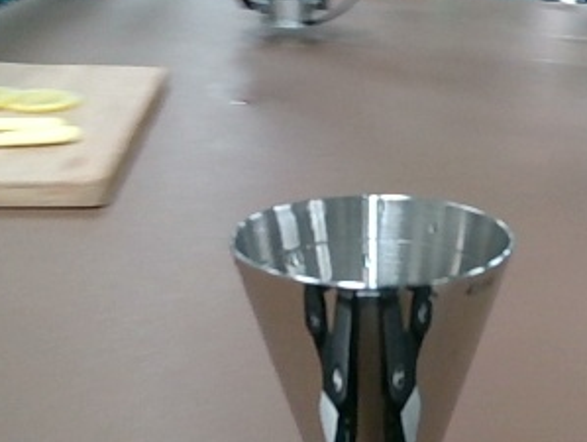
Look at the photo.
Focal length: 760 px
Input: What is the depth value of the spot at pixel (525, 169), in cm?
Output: 60.1 centimetres
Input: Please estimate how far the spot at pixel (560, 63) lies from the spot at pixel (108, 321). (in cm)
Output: 85.4 centimetres
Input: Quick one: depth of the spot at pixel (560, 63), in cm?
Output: 104.1 centimetres
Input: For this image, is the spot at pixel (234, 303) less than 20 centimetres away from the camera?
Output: no
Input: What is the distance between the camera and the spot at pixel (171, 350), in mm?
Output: 354 millimetres
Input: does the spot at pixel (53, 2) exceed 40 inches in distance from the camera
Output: yes
